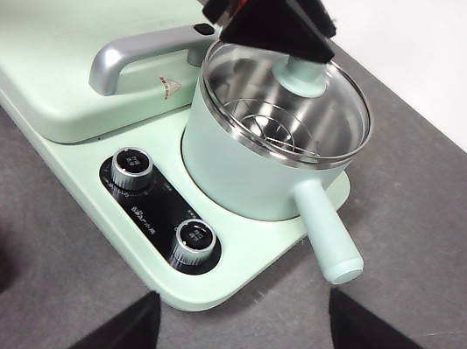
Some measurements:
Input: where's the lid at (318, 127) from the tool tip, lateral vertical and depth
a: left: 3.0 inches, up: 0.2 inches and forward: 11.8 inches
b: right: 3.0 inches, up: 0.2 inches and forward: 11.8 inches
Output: b
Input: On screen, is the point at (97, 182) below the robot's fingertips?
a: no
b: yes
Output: a
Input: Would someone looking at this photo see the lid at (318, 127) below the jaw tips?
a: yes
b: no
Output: b
